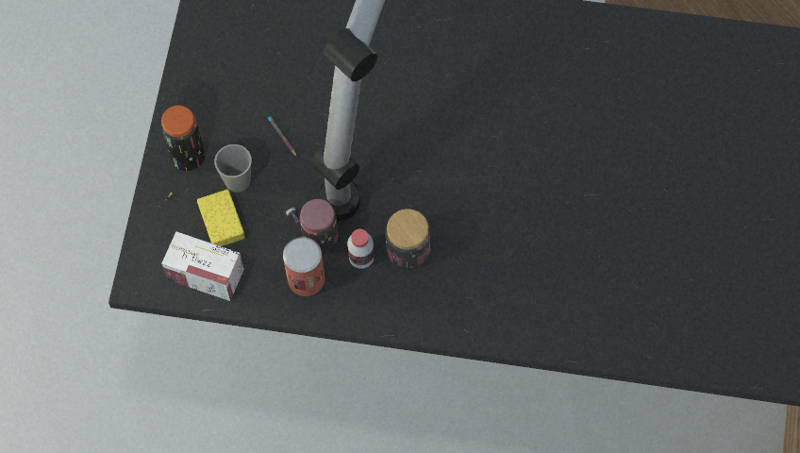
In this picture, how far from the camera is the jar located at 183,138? 9.9 ft
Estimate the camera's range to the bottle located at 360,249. 9.9 ft
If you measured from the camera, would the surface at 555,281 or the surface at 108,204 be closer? the surface at 555,281
